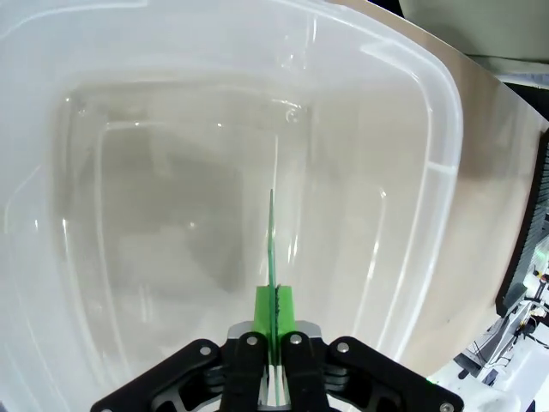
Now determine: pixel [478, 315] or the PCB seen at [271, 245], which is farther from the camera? Pixel [478, 315] is more distant.
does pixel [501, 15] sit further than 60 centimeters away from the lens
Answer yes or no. no
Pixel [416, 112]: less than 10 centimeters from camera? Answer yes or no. no
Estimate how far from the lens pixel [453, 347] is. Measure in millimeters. It's roughly 570 millimeters from the lens.
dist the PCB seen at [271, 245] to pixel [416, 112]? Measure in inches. About 7.2 inches.
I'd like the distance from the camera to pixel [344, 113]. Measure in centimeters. It's 22.0 centimeters away.
